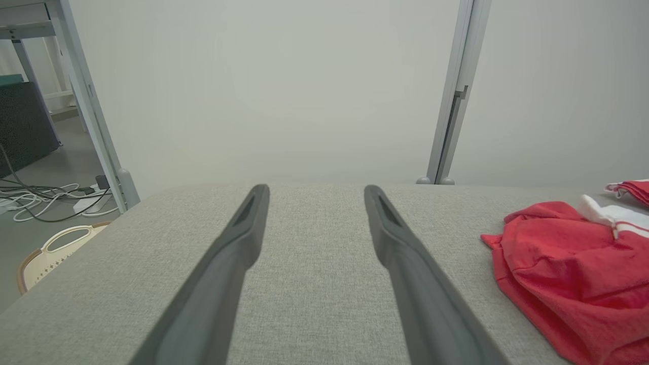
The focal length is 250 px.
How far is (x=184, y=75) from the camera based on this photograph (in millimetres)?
651

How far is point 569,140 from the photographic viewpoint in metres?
0.655

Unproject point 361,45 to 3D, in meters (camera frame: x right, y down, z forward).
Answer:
(0.094, -0.319, 0.592)

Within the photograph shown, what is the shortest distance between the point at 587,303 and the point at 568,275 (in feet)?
0.070

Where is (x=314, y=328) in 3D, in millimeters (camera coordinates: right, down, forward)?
(-7, 124, 205)

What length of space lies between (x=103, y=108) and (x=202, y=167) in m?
0.326

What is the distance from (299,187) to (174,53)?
1.701 ft

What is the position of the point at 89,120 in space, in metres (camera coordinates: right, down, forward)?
(-0.748, -0.187, 0.771)

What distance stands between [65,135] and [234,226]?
2.791 metres

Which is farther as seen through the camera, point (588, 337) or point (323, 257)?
point (323, 257)

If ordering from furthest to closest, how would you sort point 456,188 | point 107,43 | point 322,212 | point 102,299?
1. point 107,43
2. point 456,188
3. point 322,212
4. point 102,299

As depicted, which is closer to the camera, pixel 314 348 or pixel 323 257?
pixel 314 348

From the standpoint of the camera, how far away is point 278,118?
0.687 metres

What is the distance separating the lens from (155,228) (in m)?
0.340

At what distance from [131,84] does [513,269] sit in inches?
35.33

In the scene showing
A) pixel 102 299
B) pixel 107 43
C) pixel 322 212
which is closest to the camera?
pixel 102 299

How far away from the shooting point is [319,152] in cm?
72.4

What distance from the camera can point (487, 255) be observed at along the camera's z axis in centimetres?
27.0

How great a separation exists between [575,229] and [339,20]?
580 mm

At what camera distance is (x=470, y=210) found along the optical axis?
351 millimetres

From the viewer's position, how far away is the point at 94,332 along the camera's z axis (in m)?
0.205

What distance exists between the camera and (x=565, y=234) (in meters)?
0.199

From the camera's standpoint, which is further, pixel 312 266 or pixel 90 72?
pixel 90 72
